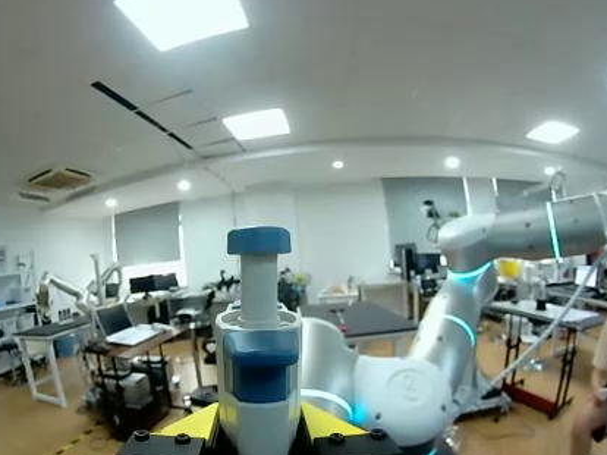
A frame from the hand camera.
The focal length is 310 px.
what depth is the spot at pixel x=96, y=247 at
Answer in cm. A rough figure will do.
511 cm

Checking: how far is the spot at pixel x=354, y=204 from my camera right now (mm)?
5367 mm

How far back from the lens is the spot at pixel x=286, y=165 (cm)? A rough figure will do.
437 cm

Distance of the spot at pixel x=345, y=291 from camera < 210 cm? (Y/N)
N

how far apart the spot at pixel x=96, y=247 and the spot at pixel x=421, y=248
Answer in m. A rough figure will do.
6.11 m

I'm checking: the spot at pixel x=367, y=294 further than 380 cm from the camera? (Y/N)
Y

